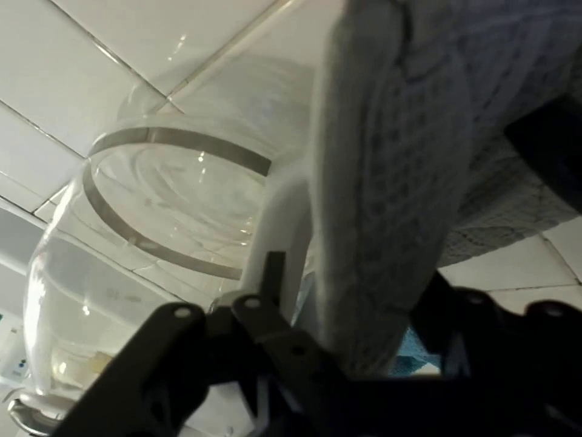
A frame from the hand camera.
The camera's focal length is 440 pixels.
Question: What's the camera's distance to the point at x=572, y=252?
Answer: 24.0 centimetres

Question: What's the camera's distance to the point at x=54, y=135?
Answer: 28.9 centimetres

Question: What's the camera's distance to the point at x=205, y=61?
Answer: 20.2 centimetres

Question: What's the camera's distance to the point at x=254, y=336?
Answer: 11.2 centimetres

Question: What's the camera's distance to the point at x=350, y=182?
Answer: 9.7 centimetres

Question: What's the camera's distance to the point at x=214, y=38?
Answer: 19.0 centimetres

